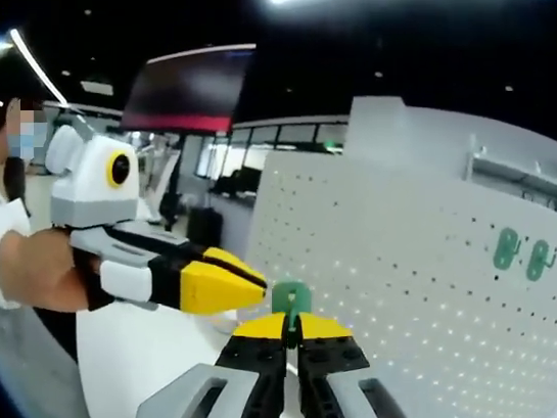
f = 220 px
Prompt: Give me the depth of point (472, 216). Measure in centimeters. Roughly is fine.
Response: approximately 16 cm

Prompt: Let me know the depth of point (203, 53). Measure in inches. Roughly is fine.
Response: approximately 24 in

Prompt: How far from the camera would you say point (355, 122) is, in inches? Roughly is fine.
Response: approximately 109 in

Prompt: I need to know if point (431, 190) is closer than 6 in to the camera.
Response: no

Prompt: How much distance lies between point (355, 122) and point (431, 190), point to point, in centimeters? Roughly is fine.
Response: approximately 298 cm

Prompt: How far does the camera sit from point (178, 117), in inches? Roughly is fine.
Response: approximately 25 in

